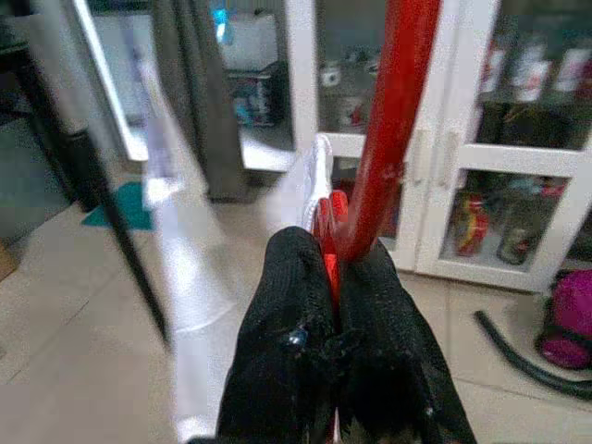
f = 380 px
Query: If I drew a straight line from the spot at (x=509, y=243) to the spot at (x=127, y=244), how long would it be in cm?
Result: 96 centimetres
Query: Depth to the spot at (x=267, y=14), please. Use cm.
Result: 122 centimetres
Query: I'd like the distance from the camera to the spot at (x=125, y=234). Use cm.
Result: 50 centimetres
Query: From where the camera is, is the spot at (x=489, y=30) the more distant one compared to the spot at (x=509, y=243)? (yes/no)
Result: no
